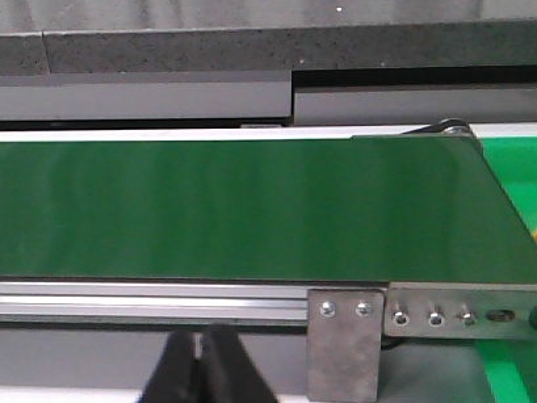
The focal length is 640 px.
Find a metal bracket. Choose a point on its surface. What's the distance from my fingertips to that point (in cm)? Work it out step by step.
Where the fingertips would meet: pixel (212, 378), depth: about 11.7 cm
Metal bracket: pixel (344, 318), depth: about 29.3 cm
Forward = object depth - fingertip depth = 29.3 - 11.7 = 17.6 cm
Right of the fingertips: about 6.4 cm
Down from the fingertips: about 2.1 cm
Distance = sqrt(forward^2 + right^2 + down^2) = sqrt(17.6^2 + 6.4^2 + 2.1^2) = 18.8 cm
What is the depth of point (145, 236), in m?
0.33
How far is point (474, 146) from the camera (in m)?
0.40
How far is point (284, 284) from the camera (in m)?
0.29
